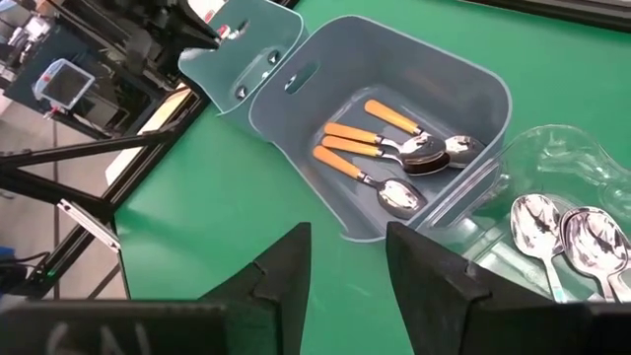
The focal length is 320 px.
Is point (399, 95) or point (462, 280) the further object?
point (399, 95)

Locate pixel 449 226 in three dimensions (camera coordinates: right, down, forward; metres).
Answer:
(0.113, 0.041, 0.272)

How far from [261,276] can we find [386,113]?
1.281 feet

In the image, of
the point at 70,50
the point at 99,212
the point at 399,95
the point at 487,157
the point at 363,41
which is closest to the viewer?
the point at 487,157

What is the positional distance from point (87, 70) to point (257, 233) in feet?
7.902

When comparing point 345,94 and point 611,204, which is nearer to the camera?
point 611,204

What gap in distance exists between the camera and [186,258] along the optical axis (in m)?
0.527

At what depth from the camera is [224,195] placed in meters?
0.545

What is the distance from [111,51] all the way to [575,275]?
2871 mm

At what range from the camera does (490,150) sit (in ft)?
0.772

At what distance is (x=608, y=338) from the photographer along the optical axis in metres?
0.035

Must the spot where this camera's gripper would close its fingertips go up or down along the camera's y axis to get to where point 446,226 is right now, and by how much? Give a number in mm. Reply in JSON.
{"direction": "down", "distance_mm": 22}

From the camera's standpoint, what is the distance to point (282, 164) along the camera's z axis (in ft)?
1.657

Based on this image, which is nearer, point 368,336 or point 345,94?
point 368,336

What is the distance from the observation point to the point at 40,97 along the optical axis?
6.778ft

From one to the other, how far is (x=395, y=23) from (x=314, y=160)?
0.261m

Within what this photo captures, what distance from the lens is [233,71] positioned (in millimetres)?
646

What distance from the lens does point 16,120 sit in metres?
3.604

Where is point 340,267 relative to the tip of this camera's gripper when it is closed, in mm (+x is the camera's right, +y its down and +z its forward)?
(19, 88, 273)

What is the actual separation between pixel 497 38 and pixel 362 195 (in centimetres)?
26.2

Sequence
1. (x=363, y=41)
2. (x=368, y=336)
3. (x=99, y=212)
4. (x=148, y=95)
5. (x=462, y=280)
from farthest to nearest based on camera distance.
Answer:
(x=148, y=95), (x=99, y=212), (x=363, y=41), (x=368, y=336), (x=462, y=280)

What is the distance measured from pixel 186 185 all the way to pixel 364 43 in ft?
1.365

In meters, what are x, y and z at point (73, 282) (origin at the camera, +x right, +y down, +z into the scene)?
(-1.745, 0.746, 2.276)

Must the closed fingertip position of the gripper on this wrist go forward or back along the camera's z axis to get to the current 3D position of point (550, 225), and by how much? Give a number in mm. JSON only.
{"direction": "forward", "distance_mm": 162}

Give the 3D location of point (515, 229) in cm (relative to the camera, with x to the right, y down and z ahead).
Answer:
(18.3, 4.6, 29.2)

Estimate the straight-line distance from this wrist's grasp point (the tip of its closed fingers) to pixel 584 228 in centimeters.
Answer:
25.4

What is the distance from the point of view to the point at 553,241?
26.9 centimetres
